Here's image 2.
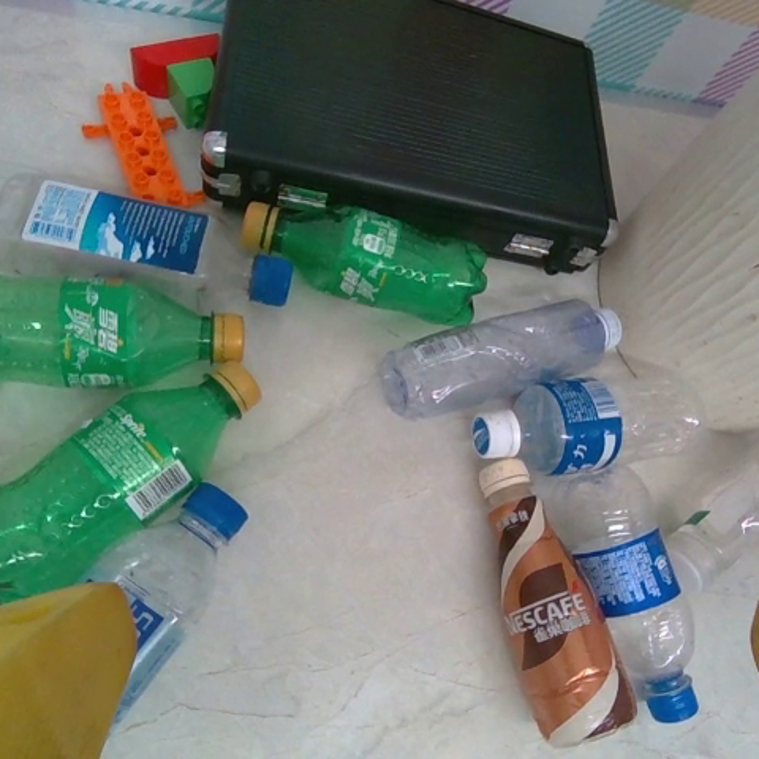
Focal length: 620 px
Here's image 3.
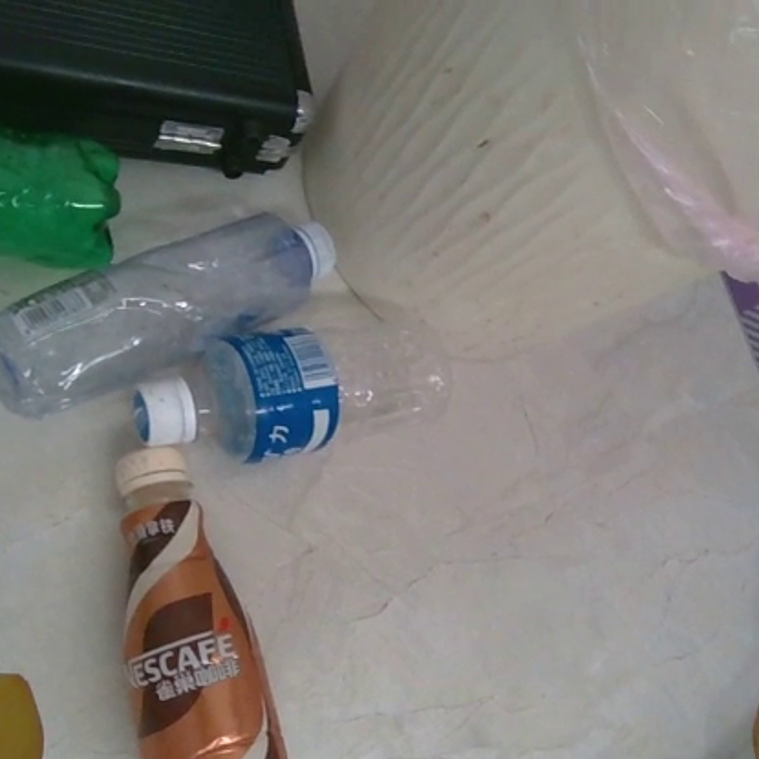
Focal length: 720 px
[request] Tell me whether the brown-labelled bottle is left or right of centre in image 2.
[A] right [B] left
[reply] A
